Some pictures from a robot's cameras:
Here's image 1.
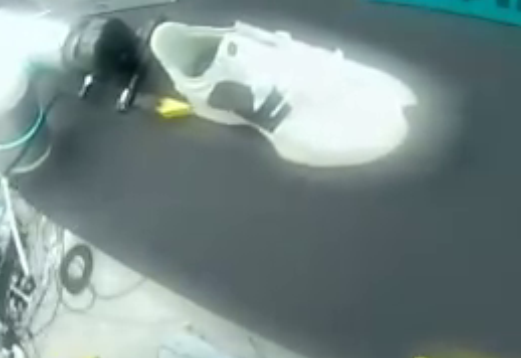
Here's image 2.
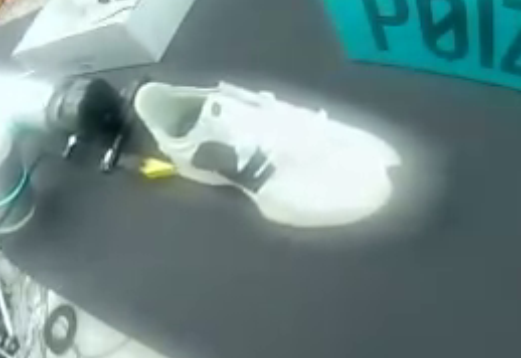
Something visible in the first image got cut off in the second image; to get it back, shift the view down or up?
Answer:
down
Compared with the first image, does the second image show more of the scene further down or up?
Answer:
up
